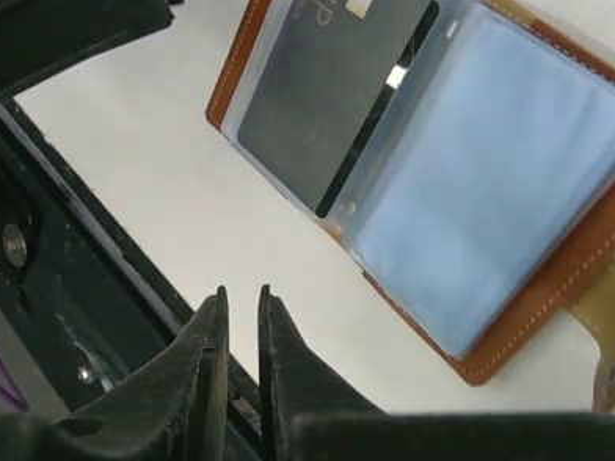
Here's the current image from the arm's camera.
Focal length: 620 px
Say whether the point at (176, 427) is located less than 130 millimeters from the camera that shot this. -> yes
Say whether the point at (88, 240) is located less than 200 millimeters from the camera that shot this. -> no
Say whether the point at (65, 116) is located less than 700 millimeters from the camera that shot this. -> yes
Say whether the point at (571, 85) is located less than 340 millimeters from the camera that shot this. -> yes
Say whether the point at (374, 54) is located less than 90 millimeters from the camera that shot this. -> no
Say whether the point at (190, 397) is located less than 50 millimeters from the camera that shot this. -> no
